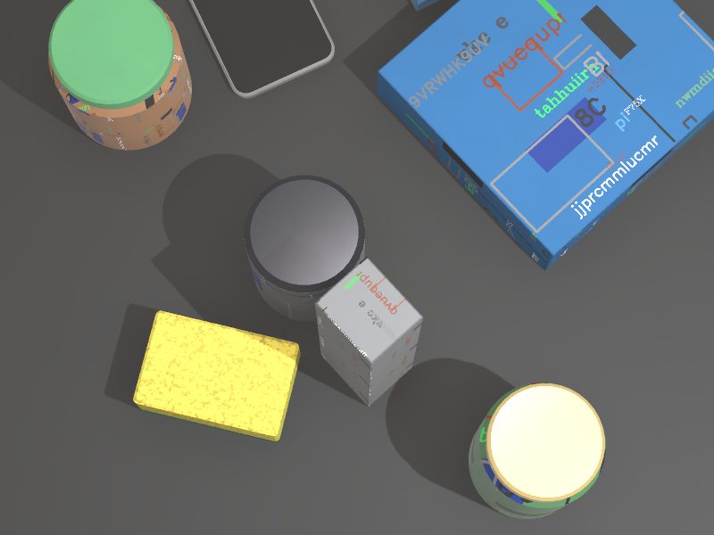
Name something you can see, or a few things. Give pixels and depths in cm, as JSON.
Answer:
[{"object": "box", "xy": [368, 331], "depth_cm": 96.2}, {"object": "jar", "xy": [536, 450], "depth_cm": 101.3}]

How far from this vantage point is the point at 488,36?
114.7cm

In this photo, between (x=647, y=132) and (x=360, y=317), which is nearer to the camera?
(x=360, y=317)

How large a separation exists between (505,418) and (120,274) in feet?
0.981

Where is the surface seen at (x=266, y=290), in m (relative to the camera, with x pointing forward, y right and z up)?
(1.100, -0.057, -0.014)

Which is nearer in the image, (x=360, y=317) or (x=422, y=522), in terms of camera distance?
(x=360, y=317)

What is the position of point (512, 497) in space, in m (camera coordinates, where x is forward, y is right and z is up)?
(1.026, 0.092, -0.136)

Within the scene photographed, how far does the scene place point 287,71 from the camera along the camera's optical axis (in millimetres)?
1187

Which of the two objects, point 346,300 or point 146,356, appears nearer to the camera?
point 346,300

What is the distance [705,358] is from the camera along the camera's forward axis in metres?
1.155

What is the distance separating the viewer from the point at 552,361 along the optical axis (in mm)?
1155

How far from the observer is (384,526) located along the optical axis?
44.59 inches

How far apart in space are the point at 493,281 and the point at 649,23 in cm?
19.9

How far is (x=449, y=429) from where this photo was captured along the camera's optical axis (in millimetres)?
1146

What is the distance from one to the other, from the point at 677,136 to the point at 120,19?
1.202 feet

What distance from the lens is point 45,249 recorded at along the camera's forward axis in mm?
1170

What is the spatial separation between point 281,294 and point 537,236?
0.172 metres

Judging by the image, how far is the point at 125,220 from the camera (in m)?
1.174
